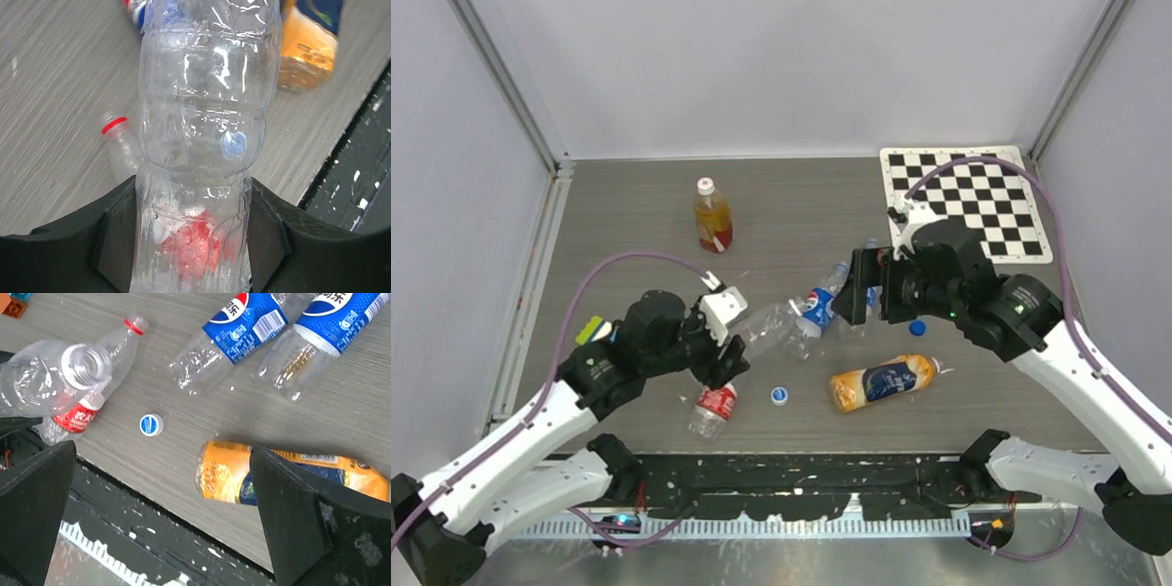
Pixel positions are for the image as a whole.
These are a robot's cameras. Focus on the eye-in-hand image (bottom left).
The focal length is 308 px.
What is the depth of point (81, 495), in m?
0.49
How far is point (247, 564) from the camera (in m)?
0.39
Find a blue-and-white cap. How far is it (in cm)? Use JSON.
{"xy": [151, 425], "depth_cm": 42.2}
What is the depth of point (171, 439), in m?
0.43
